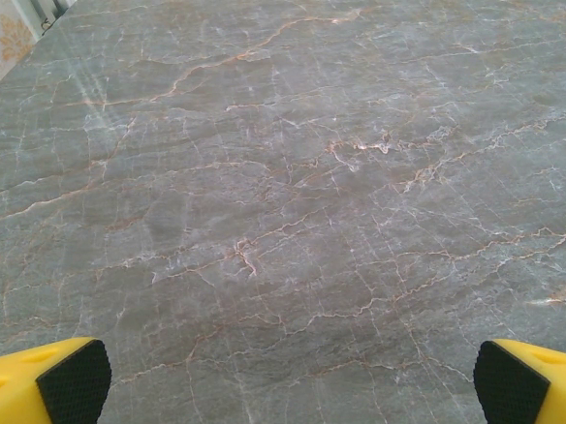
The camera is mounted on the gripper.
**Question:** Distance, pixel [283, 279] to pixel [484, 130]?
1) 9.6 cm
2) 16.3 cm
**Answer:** 2

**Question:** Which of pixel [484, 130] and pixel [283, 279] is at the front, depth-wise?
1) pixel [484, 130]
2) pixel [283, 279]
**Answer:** 2

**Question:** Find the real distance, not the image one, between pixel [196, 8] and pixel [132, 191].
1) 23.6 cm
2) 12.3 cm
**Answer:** 1

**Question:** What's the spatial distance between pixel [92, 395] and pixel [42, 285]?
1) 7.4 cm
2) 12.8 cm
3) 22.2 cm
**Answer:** 2

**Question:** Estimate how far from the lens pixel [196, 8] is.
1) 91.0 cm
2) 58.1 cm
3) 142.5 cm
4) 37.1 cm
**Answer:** 4

